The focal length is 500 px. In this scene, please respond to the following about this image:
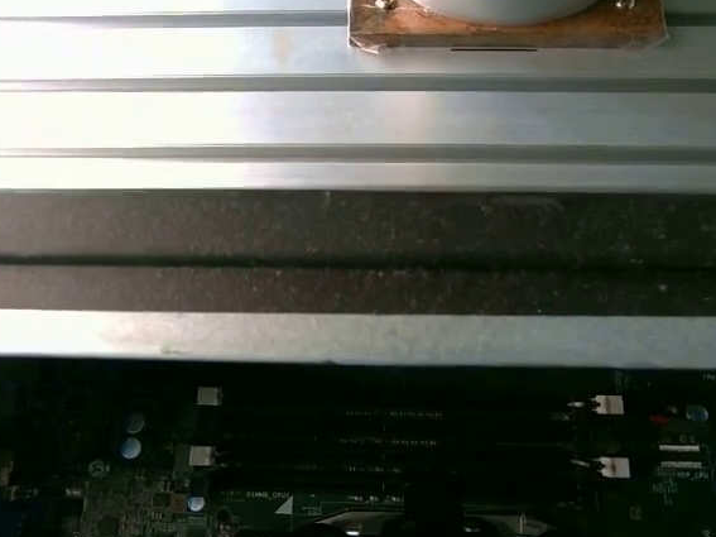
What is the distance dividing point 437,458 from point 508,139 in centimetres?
15.6

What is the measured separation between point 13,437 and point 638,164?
291 mm

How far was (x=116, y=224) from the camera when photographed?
0.054m

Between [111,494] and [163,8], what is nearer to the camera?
[111,494]

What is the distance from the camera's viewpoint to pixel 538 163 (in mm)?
245

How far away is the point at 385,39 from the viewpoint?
0.254 m

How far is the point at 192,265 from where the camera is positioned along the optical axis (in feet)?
0.177

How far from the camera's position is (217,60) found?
0.265 m

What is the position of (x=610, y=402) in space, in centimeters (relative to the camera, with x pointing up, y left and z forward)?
(-5.0, -9.4, 18.3)

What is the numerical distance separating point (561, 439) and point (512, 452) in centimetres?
1.9

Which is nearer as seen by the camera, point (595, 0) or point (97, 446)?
point (97, 446)

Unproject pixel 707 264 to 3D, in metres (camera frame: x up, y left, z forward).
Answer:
(0.000, -0.037, 0.052)

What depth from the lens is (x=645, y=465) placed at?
0.588 ft

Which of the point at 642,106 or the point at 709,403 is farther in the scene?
the point at 642,106

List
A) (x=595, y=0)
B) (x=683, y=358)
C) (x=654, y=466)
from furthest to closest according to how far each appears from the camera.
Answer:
(x=595, y=0), (x=654, y=466), (x=683, y=358)

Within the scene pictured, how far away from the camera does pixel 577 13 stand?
9.86 inches

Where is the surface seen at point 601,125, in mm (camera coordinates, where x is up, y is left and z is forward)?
(72, -123, 249)

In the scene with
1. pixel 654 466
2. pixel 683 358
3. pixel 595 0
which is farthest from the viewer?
pixel 595 0

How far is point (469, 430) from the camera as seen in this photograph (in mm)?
184

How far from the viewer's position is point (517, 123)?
0.821ft

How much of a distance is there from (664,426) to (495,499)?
0.069 meters

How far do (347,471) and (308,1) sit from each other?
23.7 cm

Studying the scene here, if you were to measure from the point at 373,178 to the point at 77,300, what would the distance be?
0.202 meters
